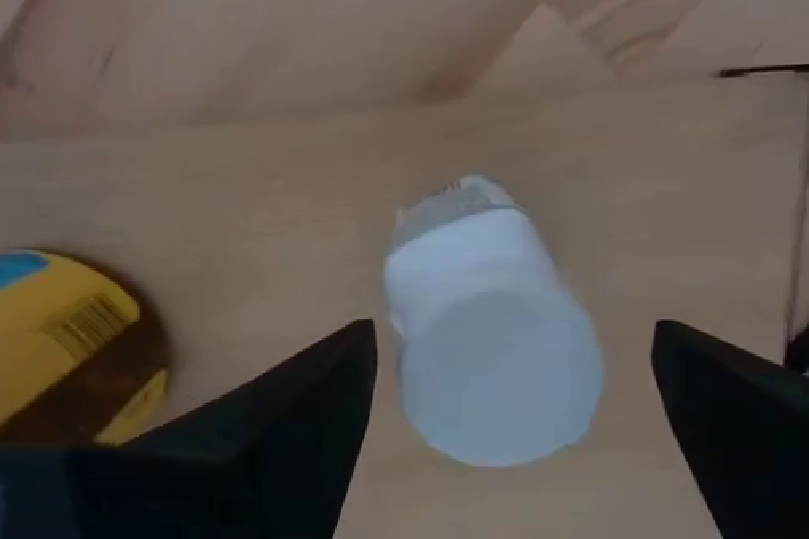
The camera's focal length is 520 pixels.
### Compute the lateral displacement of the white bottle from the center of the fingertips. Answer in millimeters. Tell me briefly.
5 millimetres to the left, approximately.

